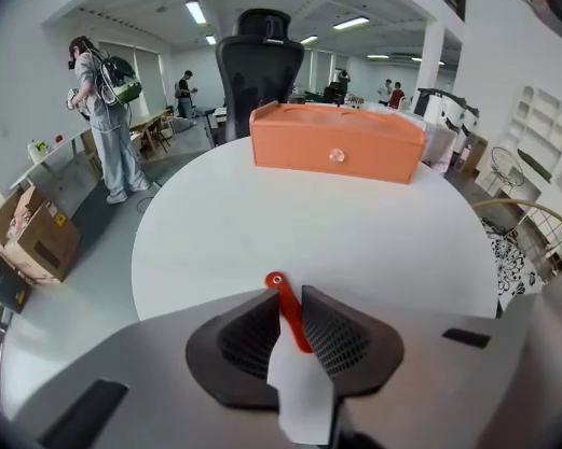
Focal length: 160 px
lens-to-utility knife at 292,326 distance (mm)	111
depth of point 179,184 (mm)	218
point 392,121 z-depth (mm)	224
